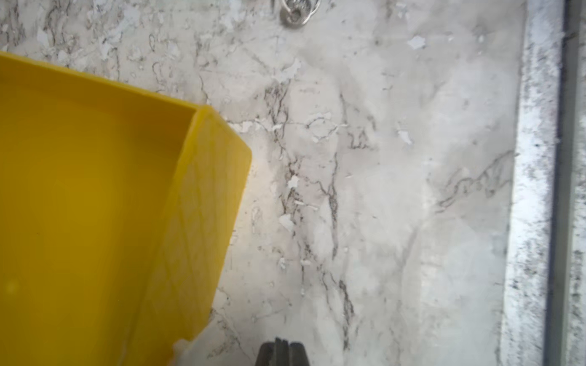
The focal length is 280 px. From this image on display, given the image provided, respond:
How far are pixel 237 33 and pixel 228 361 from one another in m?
0.156

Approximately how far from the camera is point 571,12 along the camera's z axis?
0.138 metres

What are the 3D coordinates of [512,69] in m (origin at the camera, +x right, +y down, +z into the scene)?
(0.098, -0.048, 0.136)

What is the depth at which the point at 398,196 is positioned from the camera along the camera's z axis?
0.135m

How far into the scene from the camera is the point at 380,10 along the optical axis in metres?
0.143

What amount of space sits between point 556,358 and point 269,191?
14.6 cm

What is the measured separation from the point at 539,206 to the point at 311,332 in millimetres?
116

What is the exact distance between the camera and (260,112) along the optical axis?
0.144m

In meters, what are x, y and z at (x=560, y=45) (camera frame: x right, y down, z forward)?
(0.120, -0.058, 0.138)

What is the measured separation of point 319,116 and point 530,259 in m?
0.112

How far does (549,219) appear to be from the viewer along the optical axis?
13.3cm

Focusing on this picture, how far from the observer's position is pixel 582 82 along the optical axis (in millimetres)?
137

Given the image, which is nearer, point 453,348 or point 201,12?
point 453,348

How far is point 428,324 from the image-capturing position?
0.130 metres

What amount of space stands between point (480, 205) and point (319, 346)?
0.313 feet

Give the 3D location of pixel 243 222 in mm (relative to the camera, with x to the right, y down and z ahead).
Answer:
(-25, 19, 141)

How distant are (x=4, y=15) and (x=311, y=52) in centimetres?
18.7

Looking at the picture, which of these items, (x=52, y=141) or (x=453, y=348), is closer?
(x=453, y=348)

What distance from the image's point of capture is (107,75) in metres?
0.153

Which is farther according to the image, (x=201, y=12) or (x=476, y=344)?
(x=201, y=12)

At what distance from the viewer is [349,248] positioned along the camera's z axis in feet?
0.444
